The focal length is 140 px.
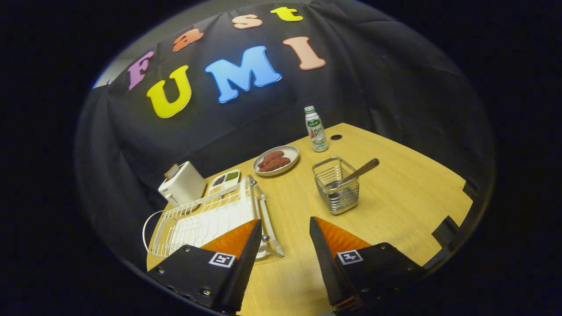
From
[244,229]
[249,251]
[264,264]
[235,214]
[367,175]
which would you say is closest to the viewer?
[249,251]

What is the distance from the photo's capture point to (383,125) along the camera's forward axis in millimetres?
696

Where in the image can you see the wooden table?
(408, 192)

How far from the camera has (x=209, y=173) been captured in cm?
77.7

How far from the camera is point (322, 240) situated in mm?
93

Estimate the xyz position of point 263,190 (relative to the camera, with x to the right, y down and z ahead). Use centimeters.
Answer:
(-6.9, 9.6, 44.5)

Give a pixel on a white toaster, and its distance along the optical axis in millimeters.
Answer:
[182, 184], 438 millimeters

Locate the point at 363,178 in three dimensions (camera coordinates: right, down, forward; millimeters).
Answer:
(195, 42, 320)

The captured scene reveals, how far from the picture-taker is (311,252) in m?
0.20

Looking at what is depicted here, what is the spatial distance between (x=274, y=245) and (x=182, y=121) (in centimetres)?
80.8

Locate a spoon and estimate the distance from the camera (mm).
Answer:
(362,170), 204 mm

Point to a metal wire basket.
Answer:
[337,188]

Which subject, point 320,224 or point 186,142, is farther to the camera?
point 186,142

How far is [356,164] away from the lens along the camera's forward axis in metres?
0.38

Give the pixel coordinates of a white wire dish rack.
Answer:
(206, 215)

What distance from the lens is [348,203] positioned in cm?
25.0

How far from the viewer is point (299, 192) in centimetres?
37.1

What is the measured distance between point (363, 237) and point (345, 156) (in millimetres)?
315

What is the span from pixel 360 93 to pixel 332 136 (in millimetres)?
441

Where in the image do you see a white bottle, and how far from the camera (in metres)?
[315,129], 0.480 metres

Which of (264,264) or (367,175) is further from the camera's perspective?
(367,175)

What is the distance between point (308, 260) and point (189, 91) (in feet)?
3.05

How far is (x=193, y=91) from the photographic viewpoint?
0.57 m
